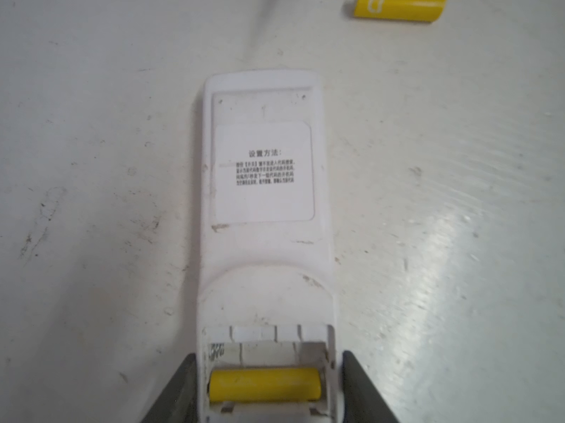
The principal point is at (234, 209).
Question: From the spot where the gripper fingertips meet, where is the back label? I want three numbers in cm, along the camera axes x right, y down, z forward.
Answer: (0.3, -6.0, 0.8)

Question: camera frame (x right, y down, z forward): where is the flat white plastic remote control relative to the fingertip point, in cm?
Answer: (0.2, -4.8, 0.6)

